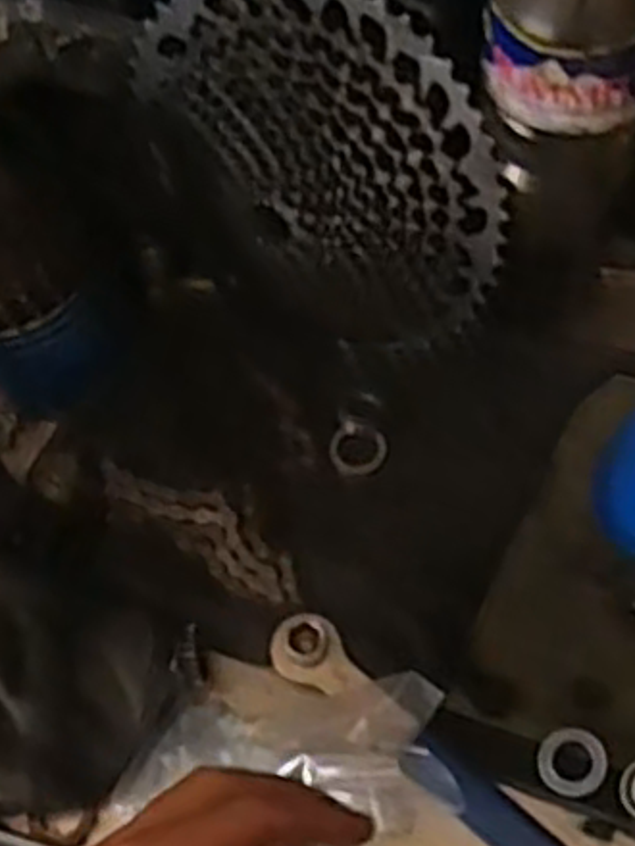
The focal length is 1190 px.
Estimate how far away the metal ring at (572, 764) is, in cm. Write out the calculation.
Endpoints: (535, 763), (609, 763)
Actual size: about 3.5 cm
Size in the image = 609 - 535 = 74 px
Depth = focal length * actual size / size in the image = 1190 * 3.5 / 74 = 56.3 cm
